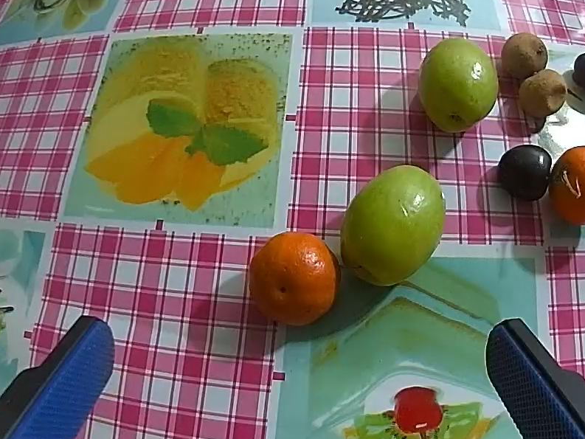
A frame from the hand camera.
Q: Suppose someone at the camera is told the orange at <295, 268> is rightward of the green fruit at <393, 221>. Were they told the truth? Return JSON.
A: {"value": "no"}
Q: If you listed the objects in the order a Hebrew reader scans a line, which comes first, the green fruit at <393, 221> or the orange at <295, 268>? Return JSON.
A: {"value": "the green fruit"}
